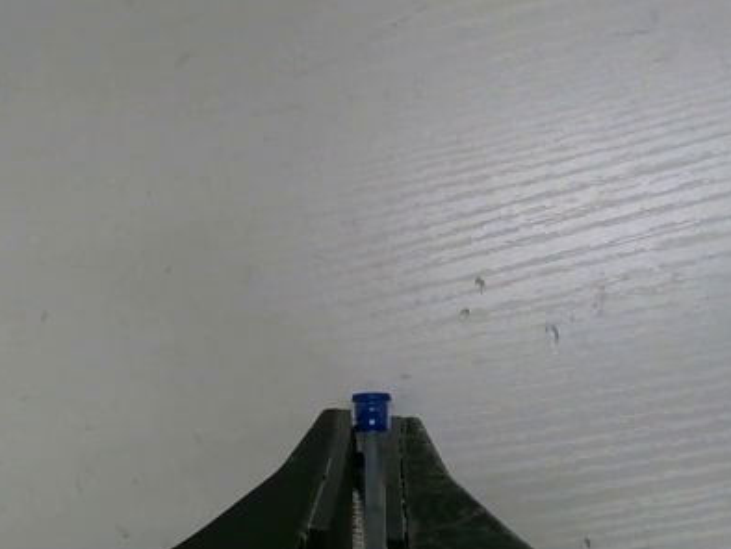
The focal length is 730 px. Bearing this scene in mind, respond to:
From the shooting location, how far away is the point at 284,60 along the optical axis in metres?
0.172

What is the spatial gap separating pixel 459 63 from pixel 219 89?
0.055 metres

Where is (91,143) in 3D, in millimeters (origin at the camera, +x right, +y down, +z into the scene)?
(-63, -30, 175)

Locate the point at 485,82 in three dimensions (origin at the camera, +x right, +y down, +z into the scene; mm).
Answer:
(27, -42, 164)

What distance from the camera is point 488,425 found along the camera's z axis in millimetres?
150

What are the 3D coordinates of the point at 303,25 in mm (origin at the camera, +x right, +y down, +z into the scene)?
(-14, -56, 173)

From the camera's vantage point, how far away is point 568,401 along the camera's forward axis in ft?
0.487

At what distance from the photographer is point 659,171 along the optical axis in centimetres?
15.4

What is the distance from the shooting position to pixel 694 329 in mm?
147

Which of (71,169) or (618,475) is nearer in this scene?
(618,475)

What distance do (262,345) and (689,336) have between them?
91mm

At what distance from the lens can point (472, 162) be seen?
161 mm

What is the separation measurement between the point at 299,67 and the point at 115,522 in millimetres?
110

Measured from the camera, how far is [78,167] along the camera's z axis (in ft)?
0.572

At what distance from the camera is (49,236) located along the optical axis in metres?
0.173

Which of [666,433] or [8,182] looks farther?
[8,182]

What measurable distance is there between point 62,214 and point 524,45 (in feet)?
0.366

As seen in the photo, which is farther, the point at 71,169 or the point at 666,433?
the point at 71,169

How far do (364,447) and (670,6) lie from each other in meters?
0.116

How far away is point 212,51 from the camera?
17.5 centimetres

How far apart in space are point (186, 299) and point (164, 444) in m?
0.032
